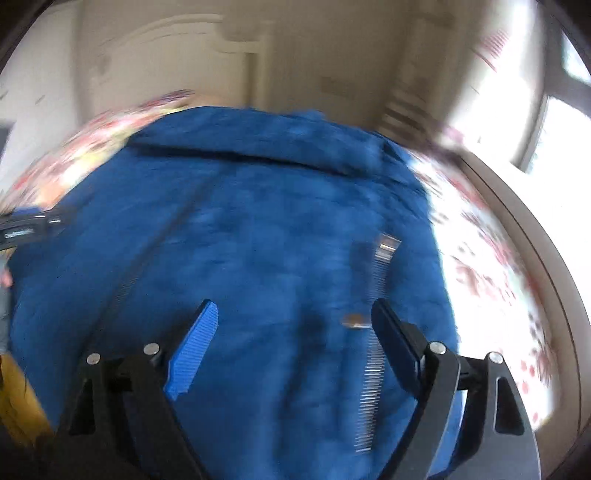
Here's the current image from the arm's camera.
Query: What's the depth to pixel (x=353, y=340)?
Result: It's roughly 13.1 centimetres from the lens.
Query: What is the distance between the camera and pixel (x=210, y=315)?
Result: Roughly 10.6 centimetres.
Query: How much extra distance from the camera does pixel (x=173, y=174) have compared with pixel (x=126, y=257)?
Result: Roughly 9.7 centimetres.
Query: Checking: how far is pixel (x=224, y=324) from my camera right now?
Result: About 12.7 centimetres from the camera.
Query: What's the z-distance of pixel (x=392, y=405) from the camera?
Result: 9.9 centimetres.
Query: Please compute the straight-line distance between pixel (x=392, y=405) and pixel (x=151, y=184).
Result: Estimated: 30.8 centimetres.
Query: How much distance separates the camera from pixel (x=151, y=184)?
Result: I'd estimate 22.5 centimetres.
Query: distance from pixel (x=173, y=174) to pixel (x=210, y=315)?
Result: Estimated: 21.4 centimetres.
